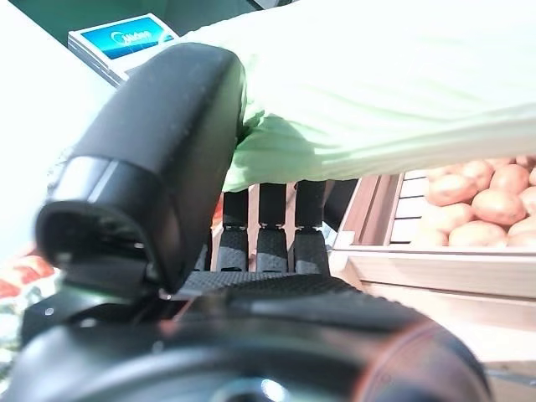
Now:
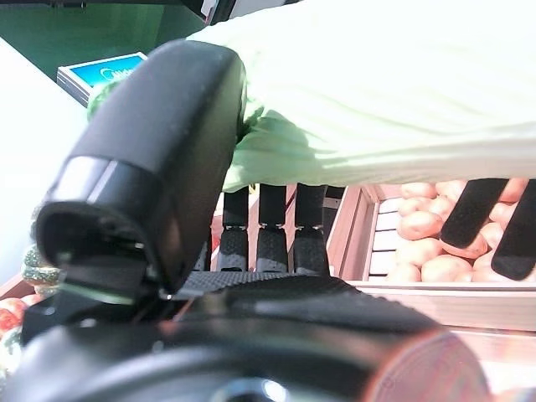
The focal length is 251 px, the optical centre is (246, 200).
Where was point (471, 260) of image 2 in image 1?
[506, 227]
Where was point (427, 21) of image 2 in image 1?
out of view
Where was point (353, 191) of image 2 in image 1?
hidden
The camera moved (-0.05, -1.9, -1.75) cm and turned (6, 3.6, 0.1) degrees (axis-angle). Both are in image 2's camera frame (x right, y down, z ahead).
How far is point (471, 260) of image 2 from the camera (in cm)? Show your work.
In image 1: (506, 227)
Lens distortion: small
Corrected for the turn = (506, 227) rotated by (-6, -3.6, -0.1) degrees = (479, 251)
Shift in y = 251 - 260 = -9 px, too small to triangulate
Depth ≈ 42.9 cm
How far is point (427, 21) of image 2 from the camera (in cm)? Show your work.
In image 1: out of view, so can't triangulate
Depth ≈ 9.0 cm
